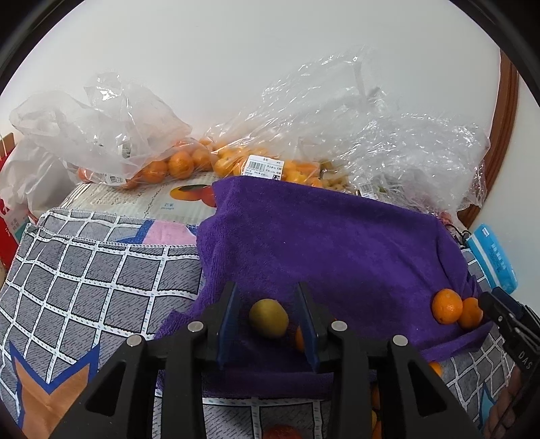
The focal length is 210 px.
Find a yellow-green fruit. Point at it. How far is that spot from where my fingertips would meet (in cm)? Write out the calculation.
Where the fingertips would meet: at (266, 288), depth ~ 13.1 cm
Yellow-green fruit: at (269, 317), depth ~ 12.6 cm
Forward = object depth - fingertip depth = 12.6 - 13.1 = -0.5 cm
Right of the fingertips ~ 0.2 cm
Down from the fingertips ~ 1.9 cm
Straight-line distance = sqrt(forward**2 + right**2 + down**2) = sqrt((-0.5)**2 + 0.2**2 + 1.9**2) = 2.0 cm
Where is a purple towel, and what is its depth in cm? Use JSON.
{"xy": [324, 243], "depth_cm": 22.0}
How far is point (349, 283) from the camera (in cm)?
18.5
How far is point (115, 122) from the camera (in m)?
0.138
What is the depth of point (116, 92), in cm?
12.7
